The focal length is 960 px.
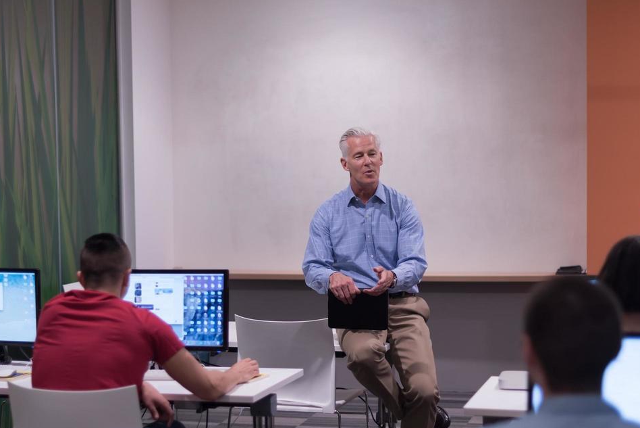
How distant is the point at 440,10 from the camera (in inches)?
283

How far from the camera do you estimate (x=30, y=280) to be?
4.25 m

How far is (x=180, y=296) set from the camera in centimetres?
426

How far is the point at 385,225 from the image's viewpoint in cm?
482

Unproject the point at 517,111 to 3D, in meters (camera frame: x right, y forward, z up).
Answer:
(1.43, 7.04, 0.74)

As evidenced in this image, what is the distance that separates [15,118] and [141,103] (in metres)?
1.51

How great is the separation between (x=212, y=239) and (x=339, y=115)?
55.8 inches

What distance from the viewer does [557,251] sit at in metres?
6.98

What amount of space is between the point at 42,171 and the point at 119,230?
1.09 meters

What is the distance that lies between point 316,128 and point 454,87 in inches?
42.8

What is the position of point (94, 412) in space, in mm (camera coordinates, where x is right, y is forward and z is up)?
(-658, 2788, -579)

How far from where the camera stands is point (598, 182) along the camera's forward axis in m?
6.52

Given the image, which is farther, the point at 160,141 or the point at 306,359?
the point at 160,141

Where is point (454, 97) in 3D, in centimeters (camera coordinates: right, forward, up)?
(99, 715, 86)

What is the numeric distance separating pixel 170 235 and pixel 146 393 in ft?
15.3

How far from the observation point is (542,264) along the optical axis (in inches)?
275

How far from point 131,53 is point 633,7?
11.6 ft

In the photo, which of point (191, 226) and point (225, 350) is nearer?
point (225, 350)

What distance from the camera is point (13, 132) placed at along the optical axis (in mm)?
5791

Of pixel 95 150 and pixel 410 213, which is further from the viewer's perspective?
pixel 95 150

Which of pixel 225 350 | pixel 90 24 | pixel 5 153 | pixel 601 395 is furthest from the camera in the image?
pixel 90 24

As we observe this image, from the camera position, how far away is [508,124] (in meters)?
7.05

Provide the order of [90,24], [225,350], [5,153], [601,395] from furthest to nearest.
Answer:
1. [90,24]
2. [5,153]
3. [225,350]
4. [601,395]
